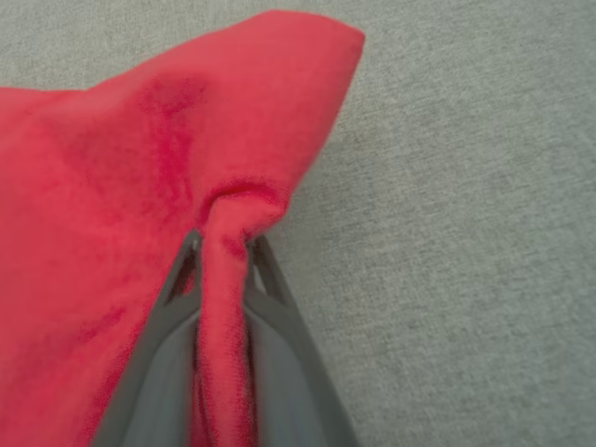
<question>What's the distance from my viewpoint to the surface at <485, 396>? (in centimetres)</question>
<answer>12.0 cm.</answer>
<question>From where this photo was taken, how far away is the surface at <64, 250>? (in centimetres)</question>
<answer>12.3 cm.</answer>
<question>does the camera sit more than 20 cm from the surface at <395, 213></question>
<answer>No.</answer>
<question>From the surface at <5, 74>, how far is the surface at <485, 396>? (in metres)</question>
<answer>0.236 m.</answer>
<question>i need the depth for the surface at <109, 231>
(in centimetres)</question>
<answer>12.5 cm.</answer>
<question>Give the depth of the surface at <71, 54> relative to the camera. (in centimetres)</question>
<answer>19.4 cm.</answer>
